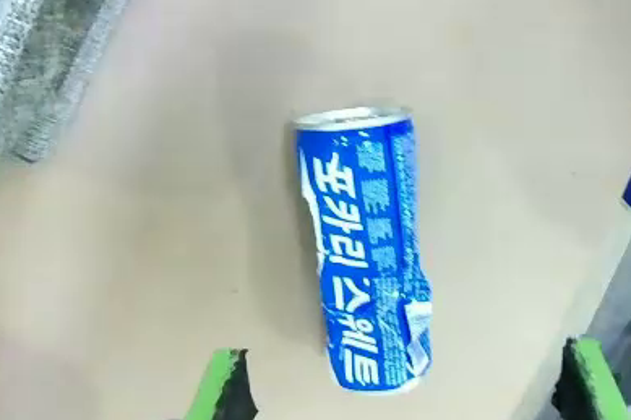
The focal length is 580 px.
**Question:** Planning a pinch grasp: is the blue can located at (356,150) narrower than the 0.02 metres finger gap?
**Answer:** no

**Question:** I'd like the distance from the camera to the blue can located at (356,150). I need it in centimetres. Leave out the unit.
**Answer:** 22.5

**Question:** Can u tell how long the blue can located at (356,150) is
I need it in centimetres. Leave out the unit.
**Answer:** 13.0

